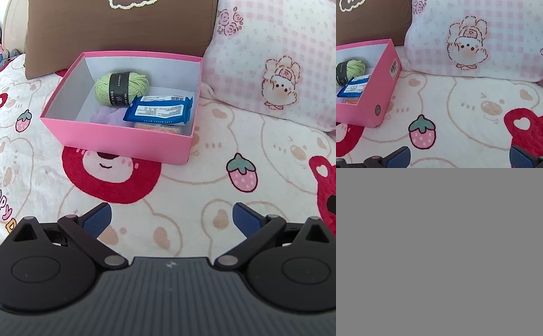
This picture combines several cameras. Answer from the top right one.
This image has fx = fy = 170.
farther from camera: the blanket seen at (461,111) or point (474,74)?
(A) the blanket seen at (461,111) (B) point (474,74)
B
Pick the nearer of the pink checked pillow seen at (507,27) and the yarn ball seen at (348,70).
(A) the yarn ball (B) the pink checked pillow
B
please estimate depth for point (520,127)
(A) 15.0 centimetres (B) 32.1 centimetres
B
